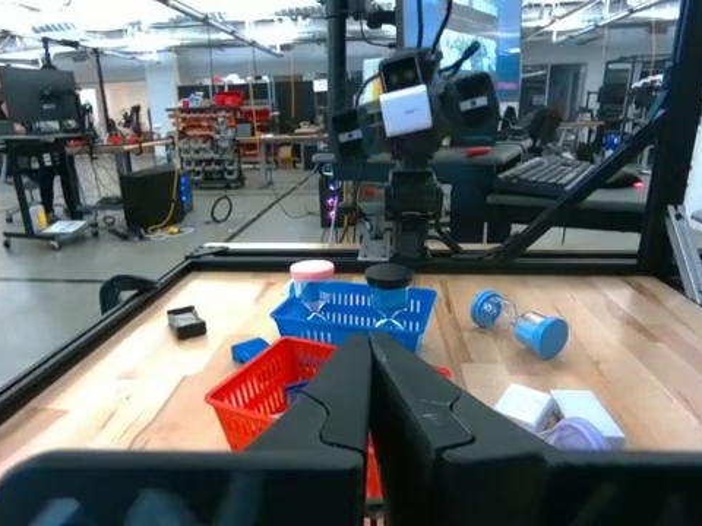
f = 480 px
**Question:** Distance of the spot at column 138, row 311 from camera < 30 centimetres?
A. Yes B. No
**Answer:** B

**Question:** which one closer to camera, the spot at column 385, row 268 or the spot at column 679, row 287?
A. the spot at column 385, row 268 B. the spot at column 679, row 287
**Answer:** A

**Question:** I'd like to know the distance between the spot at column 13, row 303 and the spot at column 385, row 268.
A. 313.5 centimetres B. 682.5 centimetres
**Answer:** A

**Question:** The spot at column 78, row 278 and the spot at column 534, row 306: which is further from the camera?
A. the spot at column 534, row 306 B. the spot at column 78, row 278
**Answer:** B

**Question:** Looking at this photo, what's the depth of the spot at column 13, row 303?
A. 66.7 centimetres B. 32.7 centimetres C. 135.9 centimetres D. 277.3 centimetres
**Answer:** D

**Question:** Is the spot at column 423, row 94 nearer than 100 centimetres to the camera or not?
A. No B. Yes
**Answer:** B

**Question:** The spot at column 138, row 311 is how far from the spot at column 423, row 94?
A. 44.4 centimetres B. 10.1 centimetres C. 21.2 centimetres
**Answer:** A

